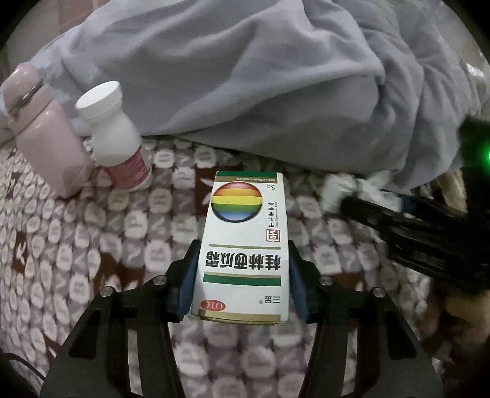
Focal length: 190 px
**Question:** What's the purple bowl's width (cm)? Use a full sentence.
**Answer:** No purple bowl in view, so I can't say.

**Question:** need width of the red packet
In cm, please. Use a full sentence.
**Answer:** I don't see the red packet anywhere in the frame.

**Question:** How wide is the medicine box from the gripper's point of view (cm)? Use a full sentence.
**Answer:** Width-wise, the medicine box comes in at 4.9cm.

